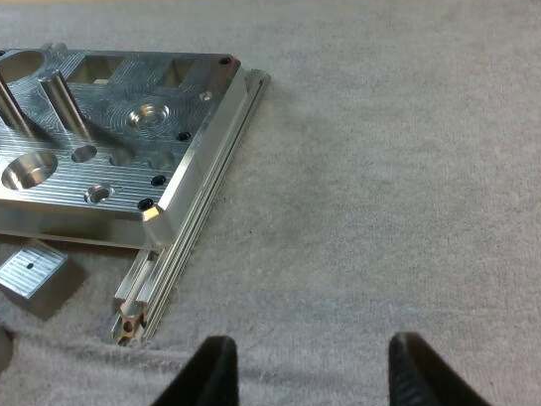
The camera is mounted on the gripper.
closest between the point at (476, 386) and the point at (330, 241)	point at (476, 386)
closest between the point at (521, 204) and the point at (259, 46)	point at (521, 204)
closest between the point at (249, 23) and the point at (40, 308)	point at (40, 308)
